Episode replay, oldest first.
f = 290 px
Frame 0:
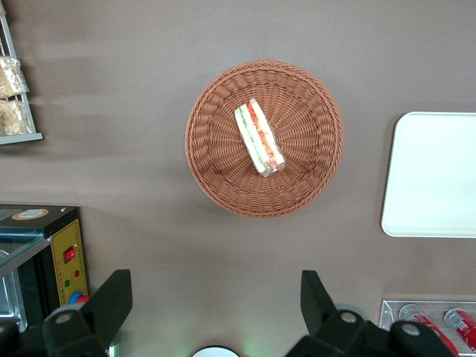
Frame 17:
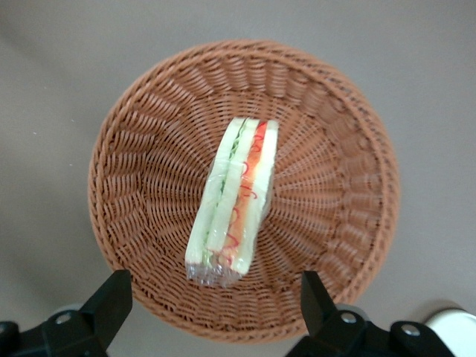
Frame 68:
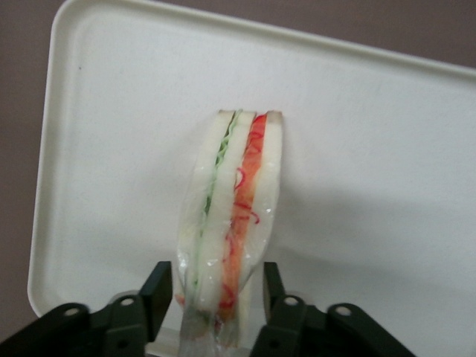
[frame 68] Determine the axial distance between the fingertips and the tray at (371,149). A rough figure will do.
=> approx. 0.06m
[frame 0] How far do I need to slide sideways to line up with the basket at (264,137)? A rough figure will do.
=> right 0.06m
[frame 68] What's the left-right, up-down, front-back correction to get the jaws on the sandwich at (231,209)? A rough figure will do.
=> right 0.01m; up 0.04m; back 0.00m
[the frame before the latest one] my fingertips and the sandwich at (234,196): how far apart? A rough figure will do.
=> approx. 0.06m
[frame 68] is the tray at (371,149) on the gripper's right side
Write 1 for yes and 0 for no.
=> 1
